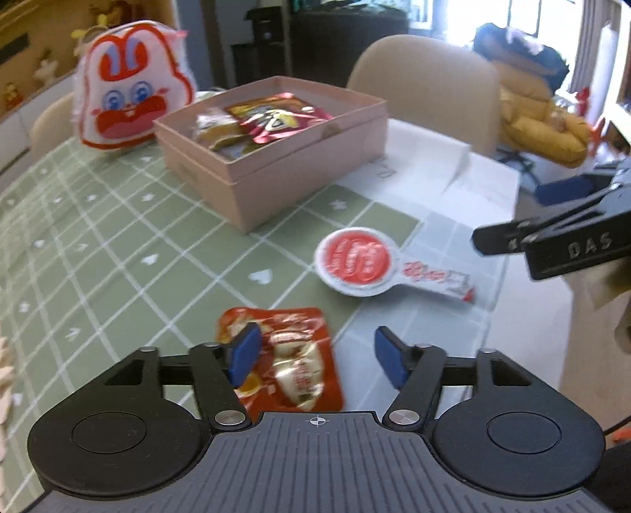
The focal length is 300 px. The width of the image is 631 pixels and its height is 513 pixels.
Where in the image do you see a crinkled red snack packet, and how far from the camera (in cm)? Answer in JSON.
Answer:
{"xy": [299, 367], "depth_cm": 15.4}

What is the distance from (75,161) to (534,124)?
6.539 feet

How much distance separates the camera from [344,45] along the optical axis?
1.658m

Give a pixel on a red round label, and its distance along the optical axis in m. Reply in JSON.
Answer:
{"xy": [355, 263], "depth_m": 0.203}

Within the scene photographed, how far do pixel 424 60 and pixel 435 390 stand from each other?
72.0 cm

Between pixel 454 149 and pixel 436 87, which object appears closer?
pixel 454 149

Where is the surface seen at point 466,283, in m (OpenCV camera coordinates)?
(0.106, 0.016, 0.191)

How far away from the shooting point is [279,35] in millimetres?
1775

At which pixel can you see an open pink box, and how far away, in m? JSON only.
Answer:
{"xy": [277, 186], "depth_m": 0.239}

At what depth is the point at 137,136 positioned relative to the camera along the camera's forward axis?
1.233 ft

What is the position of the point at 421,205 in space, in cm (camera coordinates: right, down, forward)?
(9.9, -5.2, 26.4)

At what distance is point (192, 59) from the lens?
2.457 meters

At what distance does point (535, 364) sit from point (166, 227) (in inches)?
13.04

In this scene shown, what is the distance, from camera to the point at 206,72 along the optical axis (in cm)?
256.2

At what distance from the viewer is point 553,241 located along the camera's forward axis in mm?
95

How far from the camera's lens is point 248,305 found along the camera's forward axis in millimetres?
199

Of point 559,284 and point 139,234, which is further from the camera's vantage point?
point 139,234

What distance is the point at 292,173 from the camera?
0.243 m

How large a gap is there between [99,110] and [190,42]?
3034 millimetres

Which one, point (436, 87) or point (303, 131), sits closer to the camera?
point (303, 131)
